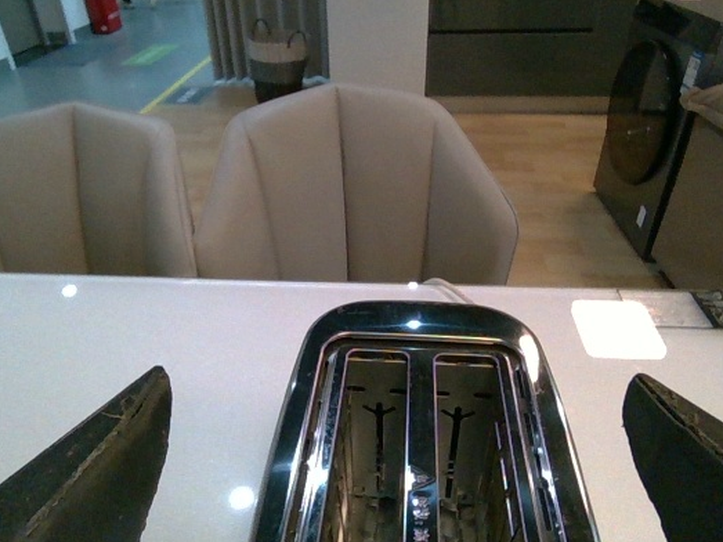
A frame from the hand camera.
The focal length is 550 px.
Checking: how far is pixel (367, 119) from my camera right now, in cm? 87.2
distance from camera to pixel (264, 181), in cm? 85.7
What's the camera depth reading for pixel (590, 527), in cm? 24.1
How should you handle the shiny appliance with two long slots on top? Hold it by its outer sides and keep your gripper fingers out of the slots, since they may be hot.
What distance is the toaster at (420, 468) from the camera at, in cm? 27.0
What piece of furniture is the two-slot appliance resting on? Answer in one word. Table
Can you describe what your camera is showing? A shiny dark toaster with two empty slots sits on a white table between two dark gripper fingers, with beige padded chairs behind it and a dark front-loading washing machine in the background.
